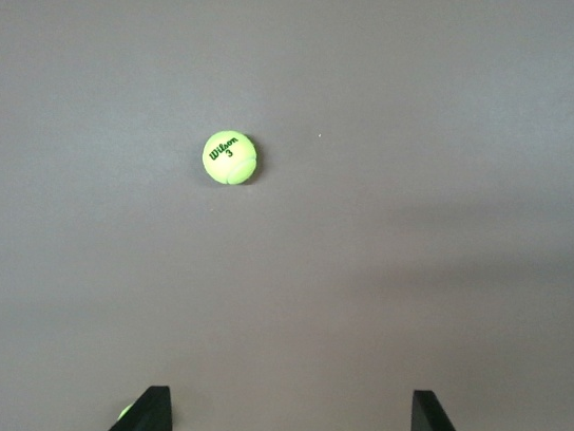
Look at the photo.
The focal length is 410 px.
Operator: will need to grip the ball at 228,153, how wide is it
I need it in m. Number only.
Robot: 0.066
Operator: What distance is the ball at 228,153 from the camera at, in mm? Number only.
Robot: 510
